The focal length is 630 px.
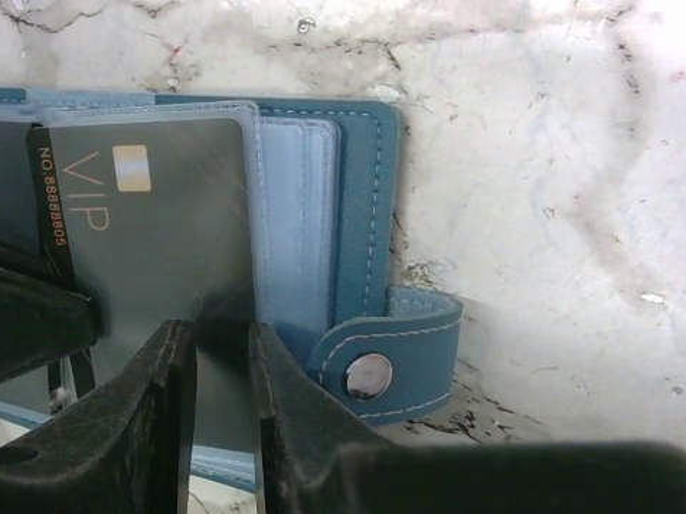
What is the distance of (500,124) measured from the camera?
0.13 metres

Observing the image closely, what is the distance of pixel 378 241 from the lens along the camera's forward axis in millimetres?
138

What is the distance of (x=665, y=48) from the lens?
0.12 metres

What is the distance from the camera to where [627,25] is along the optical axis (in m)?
0.12

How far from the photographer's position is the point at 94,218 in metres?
0.15

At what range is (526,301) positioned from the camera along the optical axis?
0.452ft

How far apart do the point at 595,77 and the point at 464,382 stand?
0.07 metres

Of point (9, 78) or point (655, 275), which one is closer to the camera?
point (655, 275)

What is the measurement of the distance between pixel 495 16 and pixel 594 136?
0.03 m

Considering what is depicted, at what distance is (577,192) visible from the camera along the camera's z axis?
0.428ft

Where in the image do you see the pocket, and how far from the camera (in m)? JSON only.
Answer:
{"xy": [205, 113], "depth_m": 0.135}

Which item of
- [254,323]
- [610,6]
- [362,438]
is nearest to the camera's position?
[362,438]

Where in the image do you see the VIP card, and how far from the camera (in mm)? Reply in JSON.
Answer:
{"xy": [162, 225], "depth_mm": 144}

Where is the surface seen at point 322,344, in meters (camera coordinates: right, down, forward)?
(-0.004, 0.016, 0.116)

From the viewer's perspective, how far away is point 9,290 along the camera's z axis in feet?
0.44

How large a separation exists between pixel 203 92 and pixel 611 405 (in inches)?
4.43

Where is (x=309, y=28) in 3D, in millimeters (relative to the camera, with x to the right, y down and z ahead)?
(-8, -50, 137)

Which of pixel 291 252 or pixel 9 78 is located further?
pixel 9 78

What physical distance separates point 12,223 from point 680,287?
156 mm
